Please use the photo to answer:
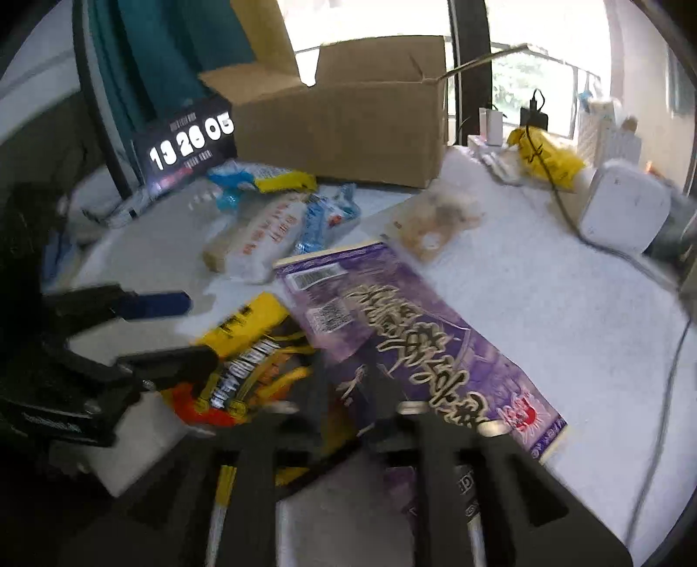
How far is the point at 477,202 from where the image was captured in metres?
0.26

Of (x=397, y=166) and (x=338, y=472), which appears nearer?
(x=338, y=472)

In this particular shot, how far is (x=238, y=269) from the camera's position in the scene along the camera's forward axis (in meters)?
0.22

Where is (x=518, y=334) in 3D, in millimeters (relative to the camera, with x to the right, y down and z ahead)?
(117, 32, 149)

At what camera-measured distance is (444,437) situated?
0.07m

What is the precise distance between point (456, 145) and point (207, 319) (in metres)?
0.47

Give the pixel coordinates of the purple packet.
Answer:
(392,314)

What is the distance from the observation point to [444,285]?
0.19 meters

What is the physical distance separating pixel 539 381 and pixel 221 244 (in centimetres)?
27.7

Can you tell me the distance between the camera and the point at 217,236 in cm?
24.7

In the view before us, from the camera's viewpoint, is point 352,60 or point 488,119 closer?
point 488,119

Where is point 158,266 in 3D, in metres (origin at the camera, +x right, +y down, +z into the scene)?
(-0.223, -0.023, 0.269)

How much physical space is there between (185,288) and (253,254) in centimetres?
8.9

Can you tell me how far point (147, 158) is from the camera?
0.40 meters

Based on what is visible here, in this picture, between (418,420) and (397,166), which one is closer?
(418,420)

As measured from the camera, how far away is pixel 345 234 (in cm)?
24.8

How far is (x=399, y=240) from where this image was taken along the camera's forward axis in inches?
8.73

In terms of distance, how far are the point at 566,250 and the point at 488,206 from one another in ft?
0.34
